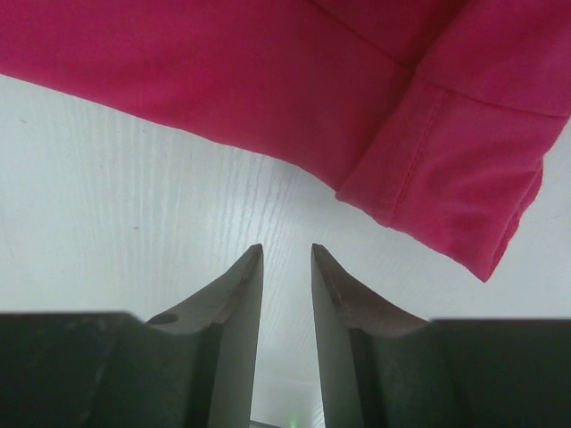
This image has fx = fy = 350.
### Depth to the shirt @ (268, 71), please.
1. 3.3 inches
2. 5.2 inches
2.

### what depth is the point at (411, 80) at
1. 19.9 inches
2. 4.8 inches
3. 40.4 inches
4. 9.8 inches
2.

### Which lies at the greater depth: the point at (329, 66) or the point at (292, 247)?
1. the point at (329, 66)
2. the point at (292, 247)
2.

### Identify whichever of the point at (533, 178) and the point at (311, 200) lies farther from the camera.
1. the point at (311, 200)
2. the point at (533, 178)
1.

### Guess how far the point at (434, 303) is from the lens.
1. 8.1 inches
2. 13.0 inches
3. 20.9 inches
1.

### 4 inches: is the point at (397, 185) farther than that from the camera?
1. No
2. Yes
2.

